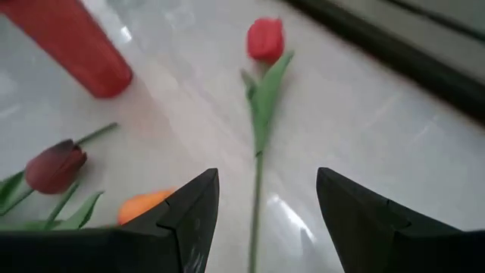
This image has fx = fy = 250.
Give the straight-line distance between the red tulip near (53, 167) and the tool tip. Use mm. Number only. 197
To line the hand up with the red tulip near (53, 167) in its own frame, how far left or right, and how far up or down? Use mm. 173 to the left / 39 down
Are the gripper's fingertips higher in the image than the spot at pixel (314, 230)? yes
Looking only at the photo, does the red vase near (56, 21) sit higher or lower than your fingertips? higher
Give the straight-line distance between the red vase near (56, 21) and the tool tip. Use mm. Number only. 211
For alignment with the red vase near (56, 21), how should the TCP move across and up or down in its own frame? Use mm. 161 to the left / 75 up
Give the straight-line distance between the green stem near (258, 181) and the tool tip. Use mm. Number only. 88
